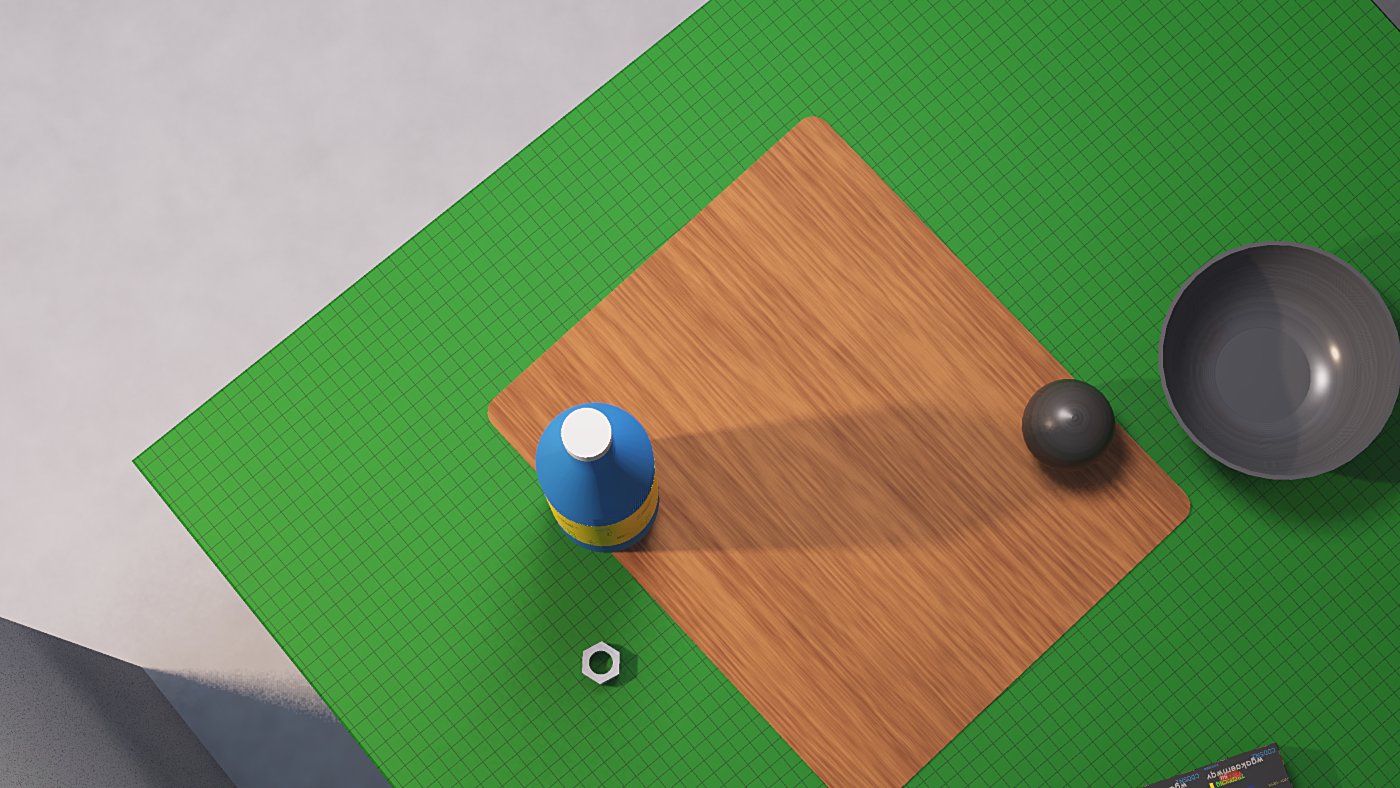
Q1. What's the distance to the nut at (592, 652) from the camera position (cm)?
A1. 191cm

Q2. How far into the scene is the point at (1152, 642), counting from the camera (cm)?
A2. 193cm

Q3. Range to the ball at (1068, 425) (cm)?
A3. 189cm

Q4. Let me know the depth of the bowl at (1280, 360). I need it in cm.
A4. 196cm

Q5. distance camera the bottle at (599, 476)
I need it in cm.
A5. 171cm

